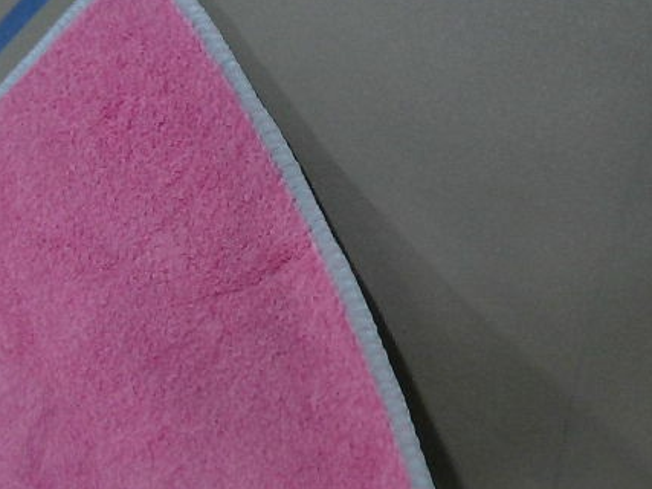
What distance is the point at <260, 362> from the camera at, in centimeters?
21 cm.
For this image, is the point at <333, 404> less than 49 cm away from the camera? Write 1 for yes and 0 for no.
1
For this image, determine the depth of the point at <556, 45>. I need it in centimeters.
19 cm.
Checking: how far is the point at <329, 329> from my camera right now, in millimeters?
205 mm.
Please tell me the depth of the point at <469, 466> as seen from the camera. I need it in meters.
0.19 m.
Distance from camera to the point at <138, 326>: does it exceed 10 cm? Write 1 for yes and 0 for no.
1
